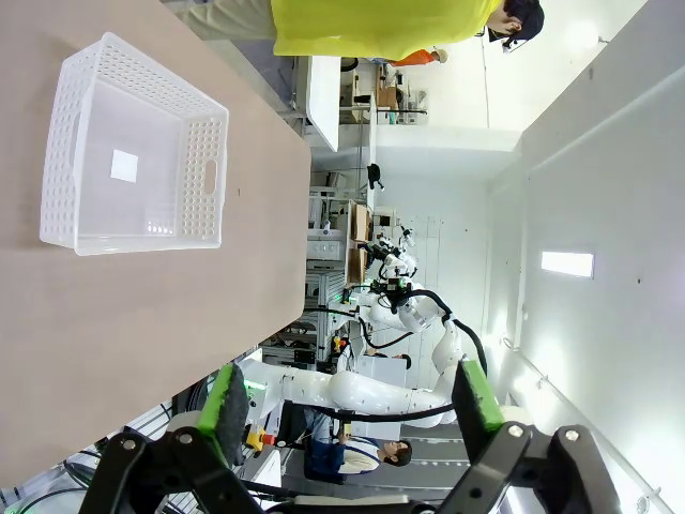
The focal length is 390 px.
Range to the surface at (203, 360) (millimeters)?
about 656 mm
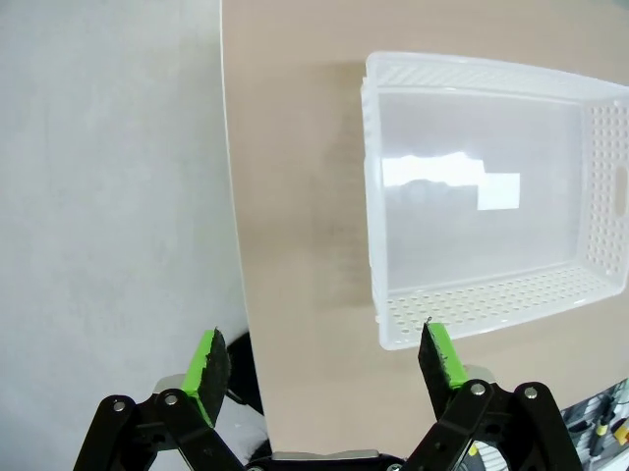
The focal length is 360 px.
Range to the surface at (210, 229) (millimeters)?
about 1165 mm
